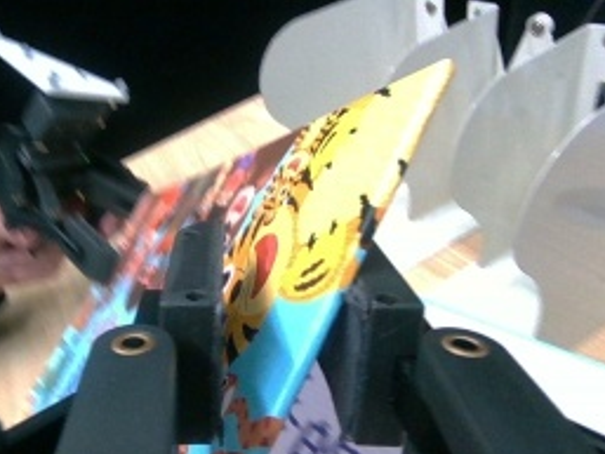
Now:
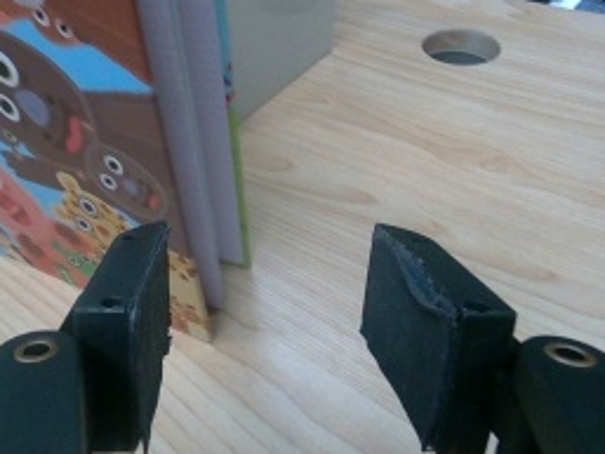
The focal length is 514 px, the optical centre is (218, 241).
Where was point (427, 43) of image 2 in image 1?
out of view
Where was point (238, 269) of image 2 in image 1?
out of view
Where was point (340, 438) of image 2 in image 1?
out of view
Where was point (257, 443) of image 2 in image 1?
out of view
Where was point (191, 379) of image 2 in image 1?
out of view
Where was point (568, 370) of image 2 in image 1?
on the gripper
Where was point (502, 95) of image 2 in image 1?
out of view
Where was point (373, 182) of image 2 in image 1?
out of view
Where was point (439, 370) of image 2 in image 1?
on the gripper
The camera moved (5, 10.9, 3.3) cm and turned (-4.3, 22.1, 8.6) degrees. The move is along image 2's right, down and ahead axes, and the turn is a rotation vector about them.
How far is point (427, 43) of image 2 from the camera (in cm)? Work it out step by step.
In image 1: out of view, so can't triangulate
Estimated depth ≈ 35.9 cm
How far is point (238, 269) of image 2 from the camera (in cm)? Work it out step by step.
In image 1: out of view, so can't triangulate
Estimated depth ≈ 23.7 cm
